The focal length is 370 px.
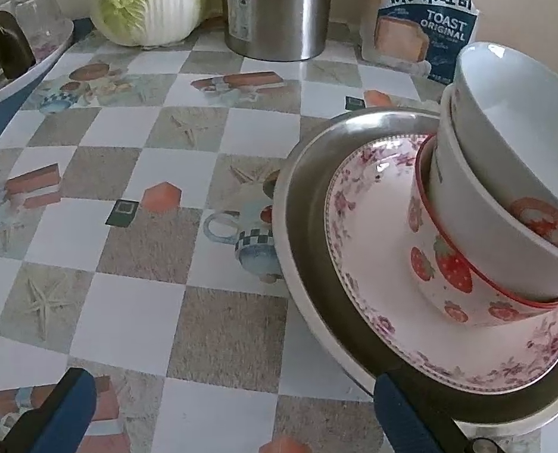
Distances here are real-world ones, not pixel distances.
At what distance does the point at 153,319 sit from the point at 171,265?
41 mm

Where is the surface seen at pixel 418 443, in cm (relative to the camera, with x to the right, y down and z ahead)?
(3.8, 5.4, 7.7)

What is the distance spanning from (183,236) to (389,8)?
1.093ft

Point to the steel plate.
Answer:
(296, 219)

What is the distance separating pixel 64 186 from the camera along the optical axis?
0.27m

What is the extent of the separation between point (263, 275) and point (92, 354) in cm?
12.3

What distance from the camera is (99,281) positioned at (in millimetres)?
225

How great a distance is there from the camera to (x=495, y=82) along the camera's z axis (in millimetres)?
147

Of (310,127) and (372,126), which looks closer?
(372,126)

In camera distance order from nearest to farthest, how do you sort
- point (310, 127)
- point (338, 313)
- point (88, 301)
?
point (338, 313) → point (88, 301) → point (310, 127)

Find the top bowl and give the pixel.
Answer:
(526, 141)

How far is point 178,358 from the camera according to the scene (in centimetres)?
20.1

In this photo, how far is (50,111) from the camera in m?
0.33

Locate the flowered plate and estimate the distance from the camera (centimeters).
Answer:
(359, 232), 22.1 centimeters

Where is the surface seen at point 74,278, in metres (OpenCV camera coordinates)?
(-0.142, 0.034, 0.224)

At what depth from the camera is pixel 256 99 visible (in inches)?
13.64

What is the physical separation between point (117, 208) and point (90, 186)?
0.124 feet

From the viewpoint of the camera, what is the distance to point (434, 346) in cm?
17.9

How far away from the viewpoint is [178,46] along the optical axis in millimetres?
415

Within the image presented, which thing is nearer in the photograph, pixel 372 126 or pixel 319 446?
pixel 319 446
